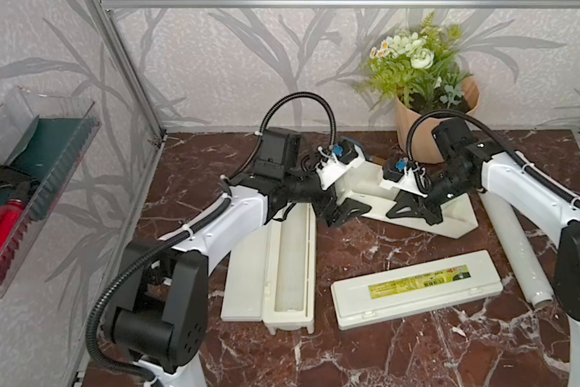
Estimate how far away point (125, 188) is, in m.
1.125
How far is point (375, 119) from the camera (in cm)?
124.9
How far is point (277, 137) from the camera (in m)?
0.730
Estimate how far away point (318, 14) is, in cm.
101.2
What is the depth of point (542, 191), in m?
0.608
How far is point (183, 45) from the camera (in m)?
1.065
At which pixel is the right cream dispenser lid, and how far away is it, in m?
(436, 284), 0.915 m
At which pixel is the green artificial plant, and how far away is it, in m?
(425, 65), 0.938 m
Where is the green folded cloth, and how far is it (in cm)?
(68, 137), 71.4 cm
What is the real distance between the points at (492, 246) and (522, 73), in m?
0.454
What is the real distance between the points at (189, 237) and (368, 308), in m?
0.459
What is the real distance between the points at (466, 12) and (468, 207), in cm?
43.7
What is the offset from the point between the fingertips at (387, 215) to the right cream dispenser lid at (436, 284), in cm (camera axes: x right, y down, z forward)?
10.0, 14.2, 2.5
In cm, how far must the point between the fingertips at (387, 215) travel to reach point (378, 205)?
4.3
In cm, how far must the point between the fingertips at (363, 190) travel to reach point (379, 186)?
8.4
